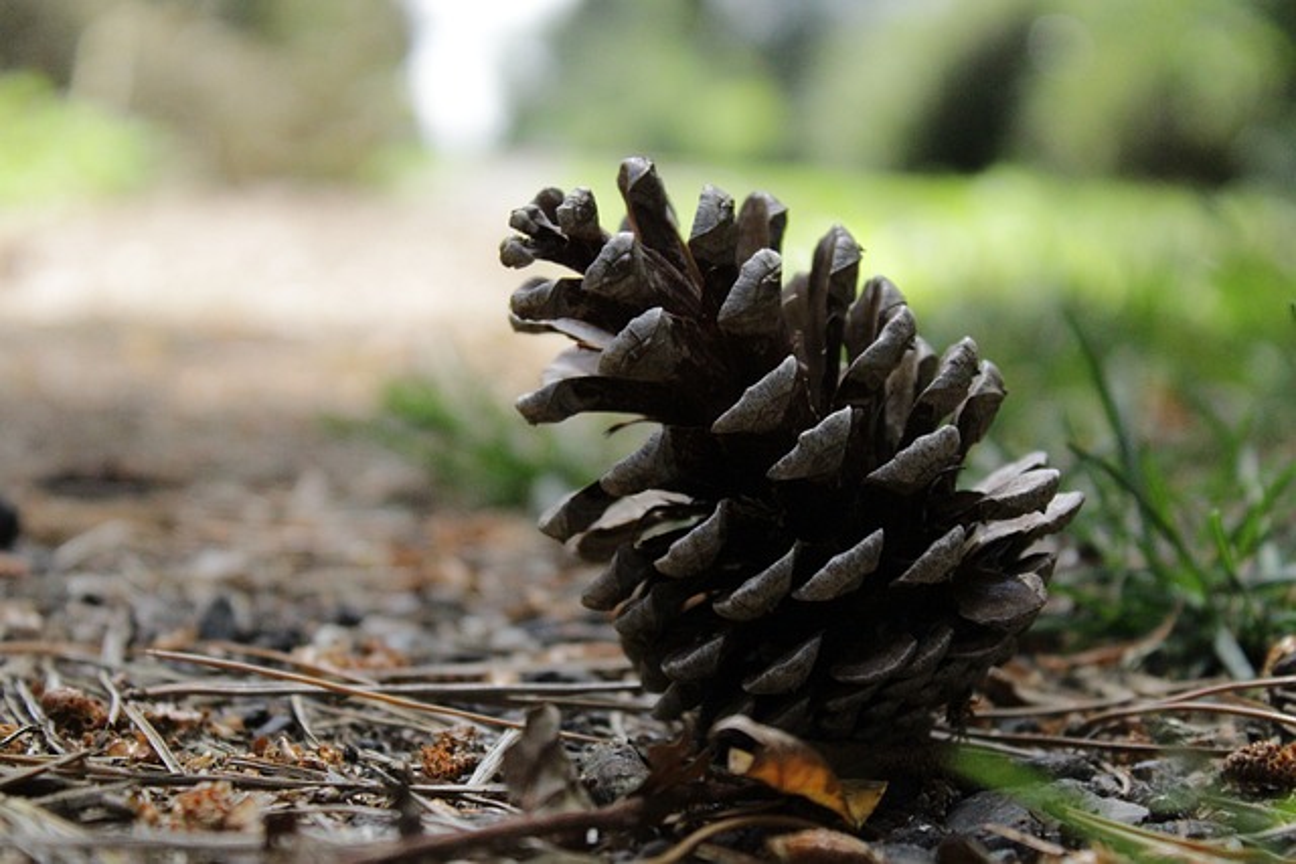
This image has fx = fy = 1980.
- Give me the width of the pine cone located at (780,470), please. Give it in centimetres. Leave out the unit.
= 6
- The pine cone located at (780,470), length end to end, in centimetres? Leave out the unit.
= 8
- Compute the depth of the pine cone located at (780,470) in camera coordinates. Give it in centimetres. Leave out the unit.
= 24
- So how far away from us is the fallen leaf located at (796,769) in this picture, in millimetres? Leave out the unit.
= 224
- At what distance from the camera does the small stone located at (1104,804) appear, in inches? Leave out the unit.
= 9
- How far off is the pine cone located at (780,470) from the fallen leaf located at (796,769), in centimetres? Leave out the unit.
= 4
